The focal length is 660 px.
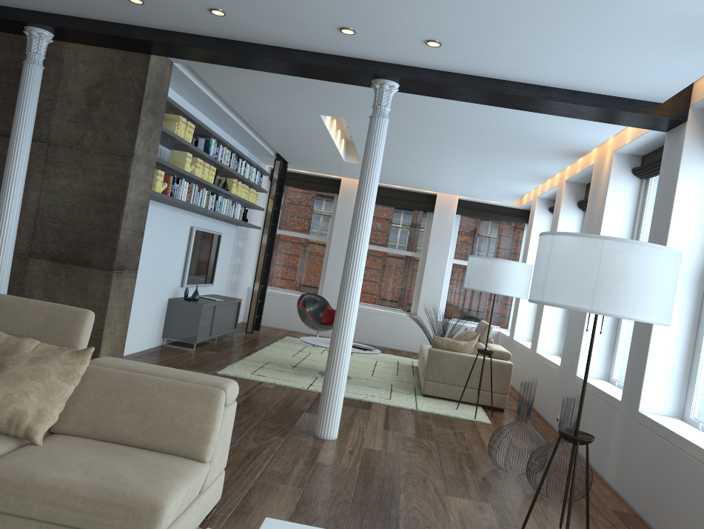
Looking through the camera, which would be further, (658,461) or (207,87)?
(207,87)

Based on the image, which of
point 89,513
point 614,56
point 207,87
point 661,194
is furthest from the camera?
point 207,87

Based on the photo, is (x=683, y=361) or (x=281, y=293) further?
(x=281, y=293)

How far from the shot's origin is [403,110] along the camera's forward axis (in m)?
6.51

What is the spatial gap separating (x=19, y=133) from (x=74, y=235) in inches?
37.0

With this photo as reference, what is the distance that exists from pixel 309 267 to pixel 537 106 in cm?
798

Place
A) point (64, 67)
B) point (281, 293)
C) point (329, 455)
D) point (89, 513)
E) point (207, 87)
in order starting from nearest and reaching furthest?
point (89, 513) < point (329, 455) < point (64, 67) < point (207, 87) < point (281, 293)

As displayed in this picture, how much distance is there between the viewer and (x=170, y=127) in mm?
6639

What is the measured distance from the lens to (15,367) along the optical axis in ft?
9.98

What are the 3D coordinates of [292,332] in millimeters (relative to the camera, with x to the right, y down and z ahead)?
(-1117, 1263, 12243)

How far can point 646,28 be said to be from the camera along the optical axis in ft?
12.2

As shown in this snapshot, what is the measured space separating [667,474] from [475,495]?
1247mm

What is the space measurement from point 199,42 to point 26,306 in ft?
9.11

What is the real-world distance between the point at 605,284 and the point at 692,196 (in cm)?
240

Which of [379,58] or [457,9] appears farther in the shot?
[379,58]

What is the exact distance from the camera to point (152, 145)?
19.9 ft

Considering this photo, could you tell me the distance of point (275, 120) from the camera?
317 inches

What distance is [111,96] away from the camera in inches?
226

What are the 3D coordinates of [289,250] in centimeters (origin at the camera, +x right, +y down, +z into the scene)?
(-121, -28, 1278)

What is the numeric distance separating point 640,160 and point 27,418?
6051 mm

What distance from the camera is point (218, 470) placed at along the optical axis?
330 centimetres

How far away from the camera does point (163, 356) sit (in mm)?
7640

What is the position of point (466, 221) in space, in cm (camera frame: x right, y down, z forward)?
(220, -81, 1255)
